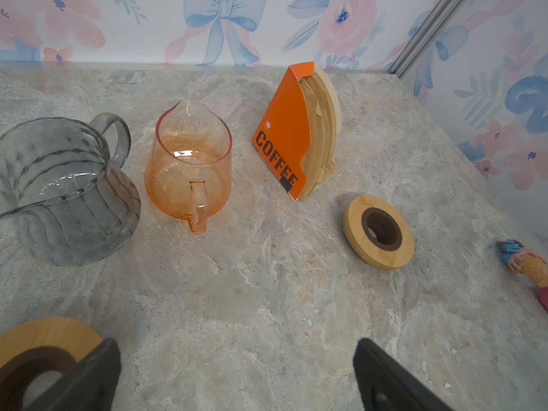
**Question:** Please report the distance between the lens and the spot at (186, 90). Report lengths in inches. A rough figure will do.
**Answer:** I'd say 15 inches.

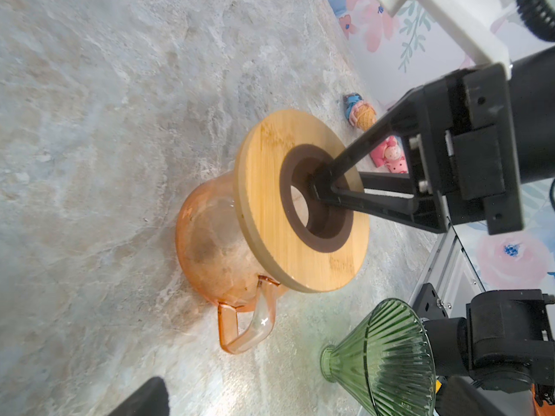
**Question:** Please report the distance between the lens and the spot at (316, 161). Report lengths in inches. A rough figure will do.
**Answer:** I'd say 7 inches.

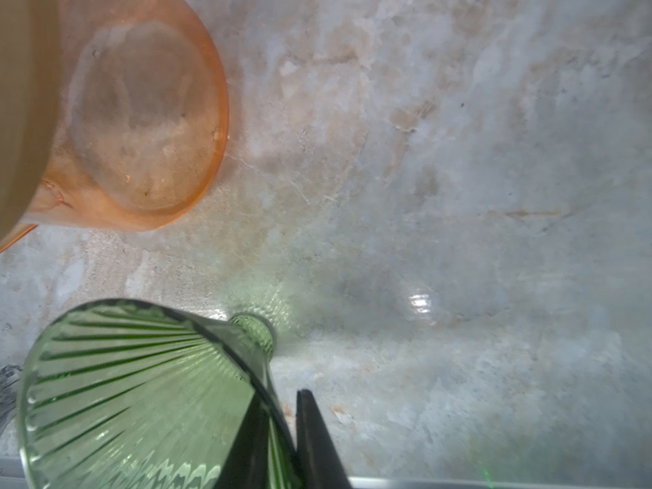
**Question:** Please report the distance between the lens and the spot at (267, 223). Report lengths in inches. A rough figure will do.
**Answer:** I'd say 5 inches.

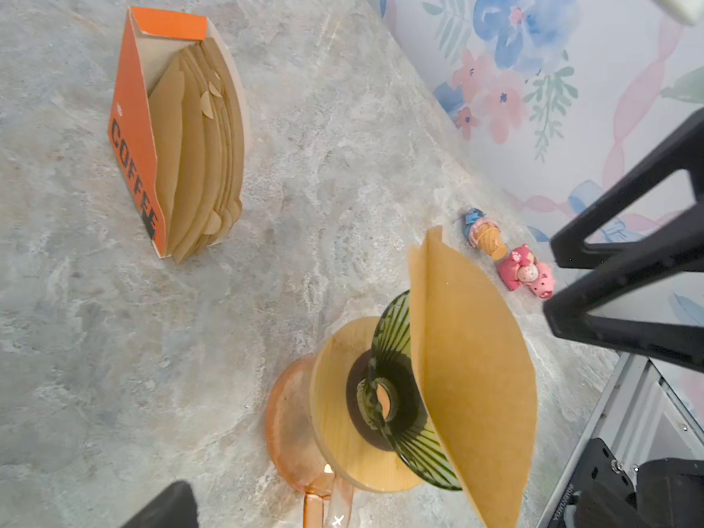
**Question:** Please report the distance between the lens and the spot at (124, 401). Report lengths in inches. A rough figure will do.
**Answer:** I'd say 11 inches.

